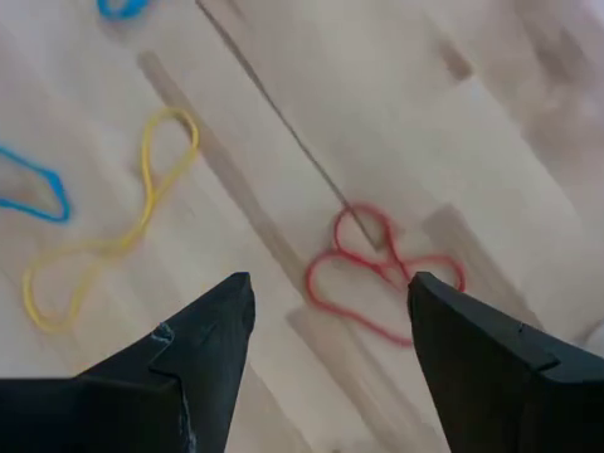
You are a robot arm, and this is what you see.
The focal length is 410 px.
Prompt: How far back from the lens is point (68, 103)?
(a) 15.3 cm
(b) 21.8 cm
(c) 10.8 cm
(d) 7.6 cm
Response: (b)

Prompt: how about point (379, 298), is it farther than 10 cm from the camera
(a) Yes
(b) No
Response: (a)

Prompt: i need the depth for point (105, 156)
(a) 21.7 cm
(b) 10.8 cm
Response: (a)

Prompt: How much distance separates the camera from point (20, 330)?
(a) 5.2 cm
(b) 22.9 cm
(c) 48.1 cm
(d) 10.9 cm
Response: (b)

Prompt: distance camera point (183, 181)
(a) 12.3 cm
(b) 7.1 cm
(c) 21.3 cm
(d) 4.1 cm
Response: (c)

